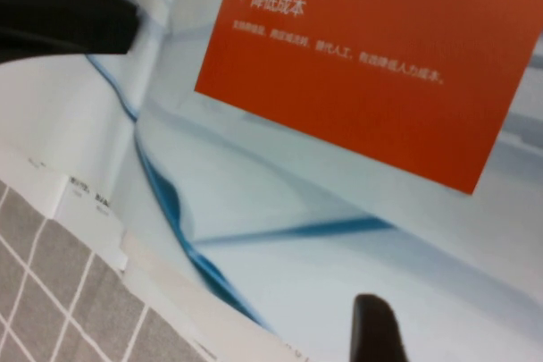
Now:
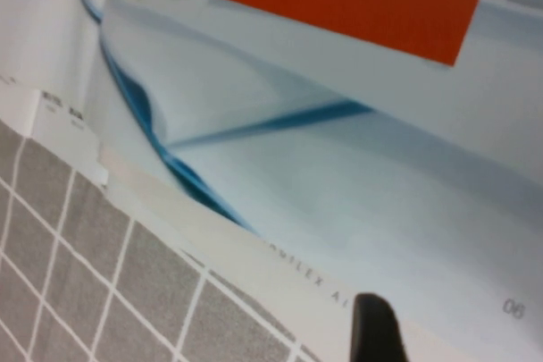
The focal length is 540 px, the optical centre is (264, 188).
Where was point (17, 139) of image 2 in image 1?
[38, 219]
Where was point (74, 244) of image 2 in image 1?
[85, 325]
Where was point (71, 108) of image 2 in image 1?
[98, 195]
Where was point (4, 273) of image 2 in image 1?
[8, 349]
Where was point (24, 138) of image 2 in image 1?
[46, 219]
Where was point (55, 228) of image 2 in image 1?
[67, 308]
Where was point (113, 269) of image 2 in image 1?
[122, 354]
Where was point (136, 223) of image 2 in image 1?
[150, 309]
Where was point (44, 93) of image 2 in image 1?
[71, 178]
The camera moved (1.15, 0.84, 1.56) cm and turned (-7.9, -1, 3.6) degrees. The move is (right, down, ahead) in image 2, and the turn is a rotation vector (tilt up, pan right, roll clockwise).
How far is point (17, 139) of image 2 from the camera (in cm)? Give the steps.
Same point in image 1: (38, 219)
Lens distortion: small
Without the rotation = (38, 219) rotated by (7.9, 1, -3.6) degrees = (49, 158)
Shift in x = 49 − 17 = 32 px
Pixels from centre = 49 − 264 = -215 px
Depth = (focal length × move right − pixels from centre × move ahead) / shift = (540 × 1.15 − (-215) × 1.56) / 32 = (621 − (-335.4)) / 32 = 956.4 / 32 = 29.9 cm
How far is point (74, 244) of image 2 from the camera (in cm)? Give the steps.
Same point in image 1: (85, 325)
Lens distortion: small
Without the rotation = (85, 325) rotated by (7.9, 1, -3.6) degrees = (106, 258)
Shift in x = 106 − 74 = 32 px
Pixels from centre = 106 − 264 = -158 px
Depth = (focal length × move right − pixels from centre × move ahead) / shift = (540 × 1.15 − (-158) × 1.56) / 32 = (621 − (-246.48)) / 32 = 867.48 / 32 = 27.1 cm
